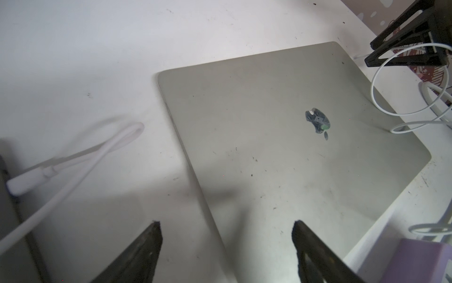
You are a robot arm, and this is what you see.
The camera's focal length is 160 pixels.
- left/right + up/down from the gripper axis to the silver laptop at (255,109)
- To line the gripper up with the silver laptop at (255,109) in its own frame, it should move 32 mm to the right and 38 mm up.
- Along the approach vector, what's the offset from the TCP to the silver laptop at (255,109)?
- For the fingertips to be even with the silver laptop, the arm must advance 99 mm.
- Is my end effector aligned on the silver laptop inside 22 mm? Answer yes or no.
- no
